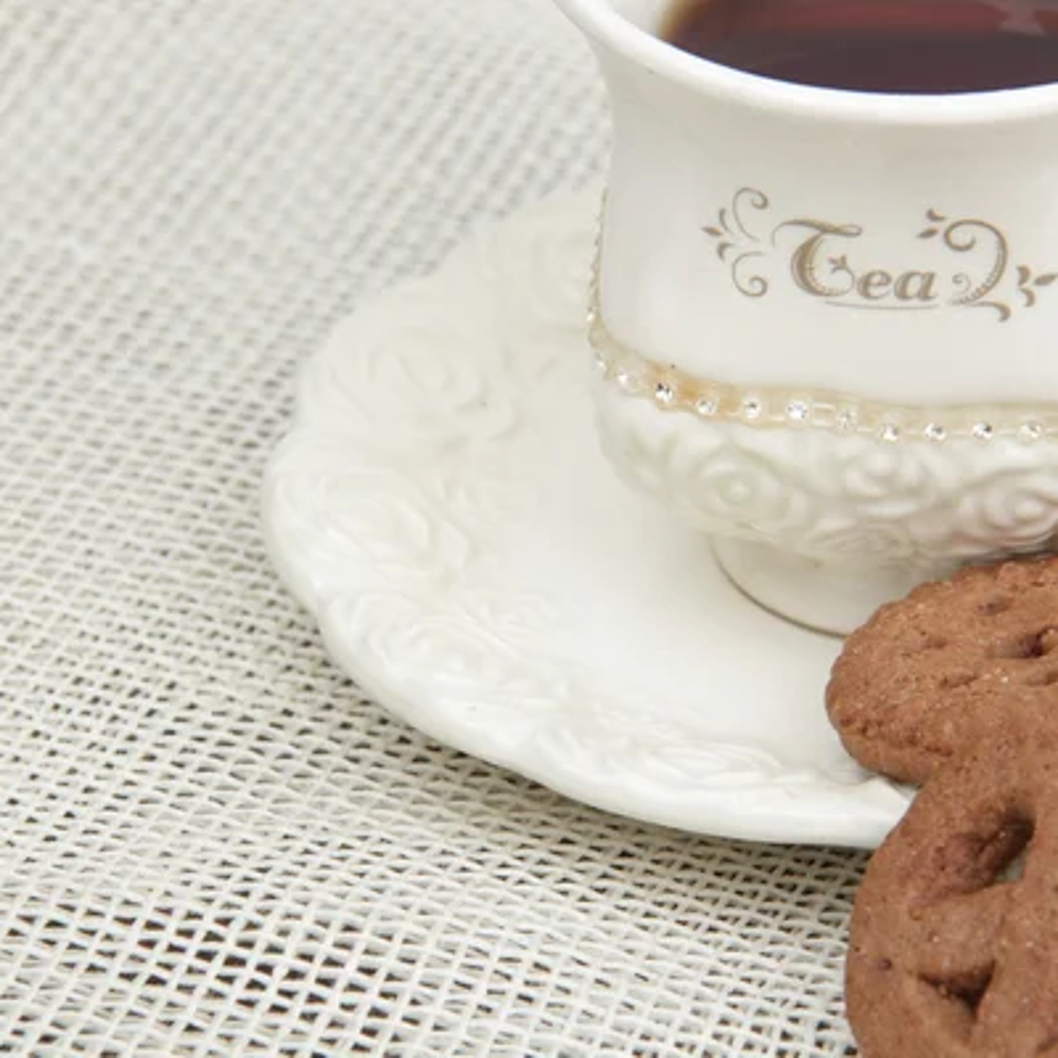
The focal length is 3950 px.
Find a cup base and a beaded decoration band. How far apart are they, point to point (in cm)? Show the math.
Cup base: at (810, 585), depth: about 53.5 cm
Beaded decoration band: at (911, 416), depth: about 50.0 cm
Gap across the image: about 2.4 cm
Depth gap = 53.5 - 50.0 = 3.5 cm
Distance = sqrt(gap across the image^2 + depth gap^2) = sqrt(2.4^2 + 3.5^2) = 4.2 cm
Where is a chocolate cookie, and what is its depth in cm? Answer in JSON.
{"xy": [1027, 657], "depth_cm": 49.6}
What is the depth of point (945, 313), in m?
0.493
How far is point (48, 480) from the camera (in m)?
0.593
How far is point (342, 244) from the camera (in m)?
0.650
